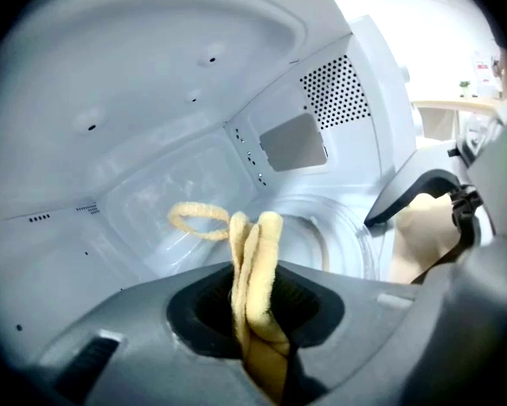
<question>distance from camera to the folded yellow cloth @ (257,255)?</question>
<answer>It's about 3.2 in away.</answer>
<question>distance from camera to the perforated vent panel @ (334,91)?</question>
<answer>Maybe 3.7 in.</answer>
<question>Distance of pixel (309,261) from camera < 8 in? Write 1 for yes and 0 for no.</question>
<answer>1</answer>
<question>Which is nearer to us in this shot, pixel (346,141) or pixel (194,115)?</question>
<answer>Pretty sure it's pixel (346,141).</answer>
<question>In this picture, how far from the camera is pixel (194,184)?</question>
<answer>Approximately 9.5 in.</answer>
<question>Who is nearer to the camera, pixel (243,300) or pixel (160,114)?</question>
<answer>It's pixel (243,300).</answer>
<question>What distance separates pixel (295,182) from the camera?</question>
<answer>About 8.3 in.</answer>
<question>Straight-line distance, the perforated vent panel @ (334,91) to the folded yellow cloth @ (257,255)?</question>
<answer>Close to 6.5 in.</answer>
